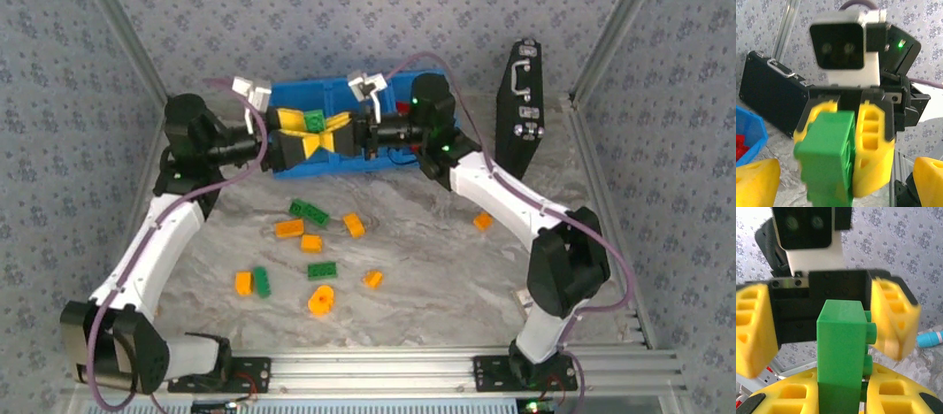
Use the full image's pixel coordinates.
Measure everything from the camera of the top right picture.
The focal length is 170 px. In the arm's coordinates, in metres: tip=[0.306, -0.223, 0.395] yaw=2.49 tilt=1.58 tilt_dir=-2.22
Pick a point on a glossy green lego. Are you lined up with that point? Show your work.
Glossy green lego: at (826, 161)
Spot straight below the gripper: (845, 167)
Error right in the picture ≈ -0.014 m
Error up in the picture ≈ -0.017 m, after correcting for the viewing angle (in raw pixels, the point is above the landing spot)
Picture right, in the arm's axes = (cos(yaw), sin(yaw)) = (cos(2.49), sin(2.49)) = (-0.795, 0.606)
Picture up, in the arm's axes = (-sin(yaw), cos(yaw)) = (-0.606, -0.795)
Move = error right × picture right + error up × picture up = -0.014 × (-0.795, 0.606) + (-0.017) × (-0.606, -0.795) = (0.021, 0.005) m
Target = tip + move = (0.306, -0.223) + (0.021, 0.005) = (0.327, -0.218) m
Length of the move = √(0.021² + 0.005²) = 0.022 m
Lined up (within 0.02 m)? 0.022 ≥ 0.02, so no
